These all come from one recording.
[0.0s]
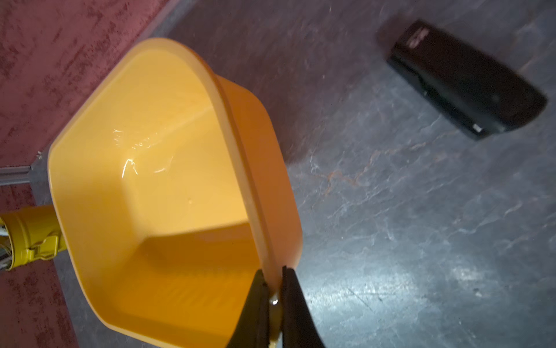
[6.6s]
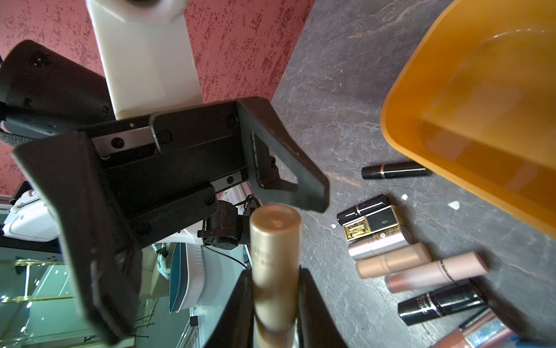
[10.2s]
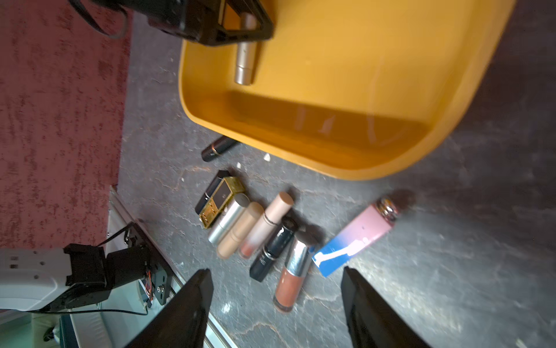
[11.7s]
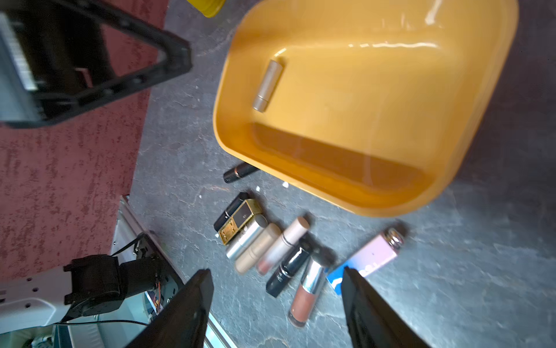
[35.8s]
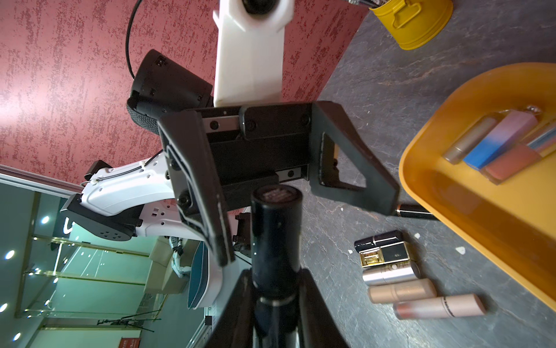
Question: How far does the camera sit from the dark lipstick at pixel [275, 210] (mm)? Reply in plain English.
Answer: The picture puts the dark lipstick at pixel [275, 210] at a depth of 67 mm.

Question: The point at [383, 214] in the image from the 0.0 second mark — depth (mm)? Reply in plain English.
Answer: The point at [383, 214] in the image from the 0.0 second mark lies at roughly 204 mm from the camera.

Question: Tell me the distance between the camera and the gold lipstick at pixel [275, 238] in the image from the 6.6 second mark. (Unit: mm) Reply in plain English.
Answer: Looking through the camera, the gold lipstick at pixel [275, 238] in the image from the 6.6 second mark is about 70 mm away.

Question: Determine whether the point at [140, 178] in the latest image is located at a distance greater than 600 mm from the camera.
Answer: no

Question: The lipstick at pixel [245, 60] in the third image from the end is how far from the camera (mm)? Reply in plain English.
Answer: The lipstick at pixel [245, 60] in the third image from the end sits 217 mm from the camera.

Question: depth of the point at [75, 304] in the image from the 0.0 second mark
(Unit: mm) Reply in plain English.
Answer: The point at [75, 304] in the image from the 0.0 second mark sits 493 mm from the camera.

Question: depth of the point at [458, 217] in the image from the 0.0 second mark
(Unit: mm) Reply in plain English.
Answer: The camera is separated from the point at [458, 217] in the image from the 0.0 second mark by 180 mm.

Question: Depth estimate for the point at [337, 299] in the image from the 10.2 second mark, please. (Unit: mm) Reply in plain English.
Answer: The point at [337, 299] in the image from the 10.2 second mark has a depth from the camera of 180 mm.

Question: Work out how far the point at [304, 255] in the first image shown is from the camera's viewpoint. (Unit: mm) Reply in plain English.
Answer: The range from the camera to the point at [304, 255] in the first image shown is 242 mm.

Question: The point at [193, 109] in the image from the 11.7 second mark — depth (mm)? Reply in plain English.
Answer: The estimated depth of the point at [193, 109] in the image from the 11.7 second mark from the camera is 410 mm.

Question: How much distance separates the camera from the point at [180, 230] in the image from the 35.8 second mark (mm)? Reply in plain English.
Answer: The point at [180, 230] in the image from the 35.8 second mark is at a depth of 390 mm.

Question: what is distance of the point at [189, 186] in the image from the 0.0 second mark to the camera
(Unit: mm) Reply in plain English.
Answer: Judging by eye, the point at [189, 186] in the image from the 0.0 second mark is 191 mm from the camera.

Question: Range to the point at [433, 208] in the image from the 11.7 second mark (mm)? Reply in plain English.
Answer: The range from the camera to the point at [433, 208] in the image from the 11.7 second mark is 169 mm.

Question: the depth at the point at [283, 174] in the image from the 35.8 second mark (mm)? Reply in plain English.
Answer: The point at [283, 174] in the image from the 35.8 second mark is at a depth of 162 mm.

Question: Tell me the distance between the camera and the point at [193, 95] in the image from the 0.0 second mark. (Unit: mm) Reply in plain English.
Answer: Relative to the camera, the point at [193, 95] in the image from the 0.0 second mark sits at a depth of 146 mm.

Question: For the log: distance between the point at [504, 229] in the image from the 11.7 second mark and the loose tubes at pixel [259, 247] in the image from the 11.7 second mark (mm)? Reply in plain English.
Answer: The direct distance between the point at [504, 229] in the image from the 11.7 second mark and the loose tubes at pixel [259, 247] in the image from the 11.7 second mark works out to 228 mm.

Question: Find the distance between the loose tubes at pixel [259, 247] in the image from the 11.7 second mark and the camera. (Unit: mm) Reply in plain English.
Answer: The loose tubes at pixel [259, 247] in the image from the 11.7 second mark lies at roughly 256 mm from the camera.

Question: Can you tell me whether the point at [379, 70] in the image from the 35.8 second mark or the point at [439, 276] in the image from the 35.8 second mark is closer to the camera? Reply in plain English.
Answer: Between the point at [439, 276] in the image from the 35.8 second mark and the point at [379, 70] in the image from the 35.8 second mark, the nearer to the camera turns out to be the point at [439, 276] in the image from the 35.8 second mark.

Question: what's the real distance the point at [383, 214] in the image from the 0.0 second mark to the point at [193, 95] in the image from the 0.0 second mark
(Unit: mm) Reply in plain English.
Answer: The straight-line distance between the point at [383, 214] in the image from the 0.0 second mark and the point at [193, 95] in the image from the 0.0 second mark is 207 mm.

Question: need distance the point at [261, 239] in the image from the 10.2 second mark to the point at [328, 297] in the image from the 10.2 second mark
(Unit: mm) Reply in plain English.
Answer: The point at [261, 239] in the image from the 10.2 second mark and the point at [328, 297] in the image from the 10.2 second mark sit about 84 mm from each other.

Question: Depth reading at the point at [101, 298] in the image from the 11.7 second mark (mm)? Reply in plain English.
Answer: The point at [101, 298] in the image from the 11.7 second mark appears at a camera distance of 322 mm.

